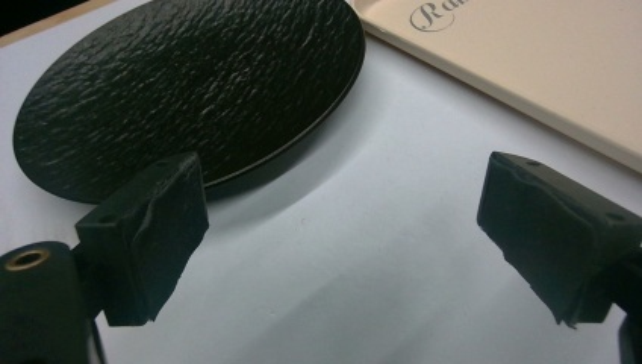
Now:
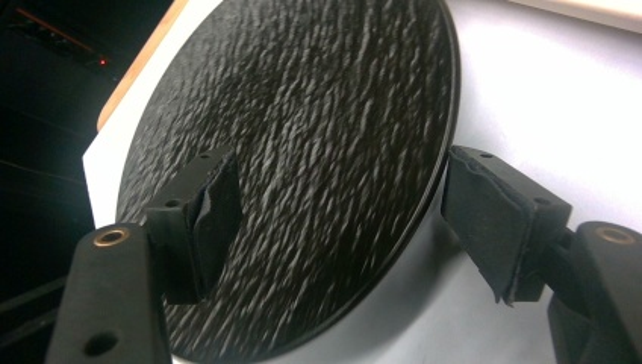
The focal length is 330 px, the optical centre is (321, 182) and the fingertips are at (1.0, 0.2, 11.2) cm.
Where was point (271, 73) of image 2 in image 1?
[229, 43]
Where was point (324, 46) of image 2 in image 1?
[277, 36]
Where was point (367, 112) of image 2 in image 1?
[299, 75]
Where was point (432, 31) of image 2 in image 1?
[352, 38]
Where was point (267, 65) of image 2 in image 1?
[226, 38]
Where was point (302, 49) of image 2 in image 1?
[259, 34]
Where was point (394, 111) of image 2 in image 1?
[318, 75]
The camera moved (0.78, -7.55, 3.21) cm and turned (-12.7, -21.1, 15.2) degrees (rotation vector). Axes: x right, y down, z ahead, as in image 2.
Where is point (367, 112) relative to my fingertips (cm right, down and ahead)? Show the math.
In image 1: (299, 75)
Lens distortion: small
With the camera's turn undone = (299, 75) rotated by (12.7, 21.1, -15.2) degrees = (384, -24)
Parallax in y = -24 - 112 = -136 px
Pixels from centre = -24 - 182 = -206 px
Depth = (focal length * move down - pixels from centre * move ahead) / parallax = (330 * (-7.55) - (-206) * 3.21) / (-136) = (-2491.5 - (-661.26)) / (-136) = -1830.24 / (-136) = 13.5 cm
Right of the camera = (x - centre x) * depth / focal length = (367 - 321) * 13.5 / 330 = 1.9 cm
Down from the camera = (y - centre y) * depth / focal length = (112 - 182) * 13.5 / 330 = -2.9 cm
Offset = (right, down, depth) - fingertips = (1.9, -2.9, 13.5) - (1.0, 0.2, 11.2) = (0.9, -3.1, 2.3) cm
Would closing now pinch that exact spot? no
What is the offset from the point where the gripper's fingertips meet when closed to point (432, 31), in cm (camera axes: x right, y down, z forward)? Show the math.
In image 1: (352, 38)
Lens distortion: small
With the camera's turn undone = (352, 38) rotated by (12.7, 21.1, -15.2) degrees = (436, -102)
Parallax in y = -102 - 31 = -133 px
Pixels from centre = -102 - 182 = -284 px
Depth = (focal length * move down - pixels from centre * move ahead) / parallax = (330 * (-7.55) - (-284) * 3.21) / (-133) = (-2491.5 - (-911.64)) / (-133) = -1579.86 / (-133) = 11.9 cm
Right of the camera = (x - centre x) * depth / focal length = (432 - 321) * 11.9 / 330 = 4.0 cm
Down from the camera = (y - centre y) * depth / focal length = (31 - 182) * 11.9 / 330 = -5.4 cm
Offset = (right, down, depth) - fingertips = (4.0, -5.4, 11.9) - (1.0, 0.2, 11.2) = (3.0, -5.6, 0.7) cm
Would closing now pinch that exact spot? no
